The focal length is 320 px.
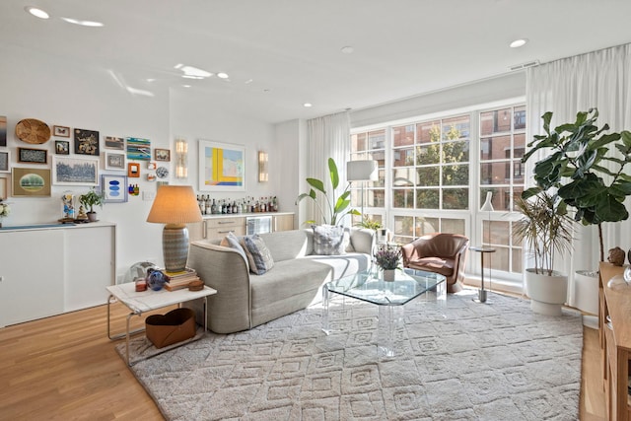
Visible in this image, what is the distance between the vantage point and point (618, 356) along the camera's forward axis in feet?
3.75

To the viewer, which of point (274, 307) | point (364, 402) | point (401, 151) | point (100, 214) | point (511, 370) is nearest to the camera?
point (364, 402)

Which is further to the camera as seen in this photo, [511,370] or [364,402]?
[511,370]

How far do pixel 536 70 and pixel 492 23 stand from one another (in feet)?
4.42

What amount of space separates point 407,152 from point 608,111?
2.43 metres

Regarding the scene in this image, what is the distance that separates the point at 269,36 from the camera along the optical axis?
117 inches

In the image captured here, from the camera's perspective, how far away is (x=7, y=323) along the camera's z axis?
2973 mm

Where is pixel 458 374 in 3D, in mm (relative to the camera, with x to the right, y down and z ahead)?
(962, 1098, 2160)

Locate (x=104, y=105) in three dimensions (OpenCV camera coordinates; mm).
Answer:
(-2527, -1260, 3848)

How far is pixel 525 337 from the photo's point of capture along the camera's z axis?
271 centimetres

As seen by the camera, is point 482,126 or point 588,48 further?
point 482,126

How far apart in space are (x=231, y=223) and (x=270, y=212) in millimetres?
1044

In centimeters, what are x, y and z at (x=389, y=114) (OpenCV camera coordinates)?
(117, -151, 507)

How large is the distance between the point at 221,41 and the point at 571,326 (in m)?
4.16

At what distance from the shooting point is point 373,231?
14.7 ft

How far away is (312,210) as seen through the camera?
19.9ft

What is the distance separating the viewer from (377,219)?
18.2 feet

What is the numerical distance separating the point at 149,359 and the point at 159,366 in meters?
0.15

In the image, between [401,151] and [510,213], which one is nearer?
[510,213]

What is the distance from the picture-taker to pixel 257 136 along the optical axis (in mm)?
6082

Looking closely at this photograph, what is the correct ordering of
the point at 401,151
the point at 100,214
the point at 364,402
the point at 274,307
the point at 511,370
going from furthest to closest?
the point at 401,151, the point at 100,214, the point at 274,307, the point at 511,370, the point at 364,402

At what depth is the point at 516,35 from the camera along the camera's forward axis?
293cm

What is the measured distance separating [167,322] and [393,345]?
190cm
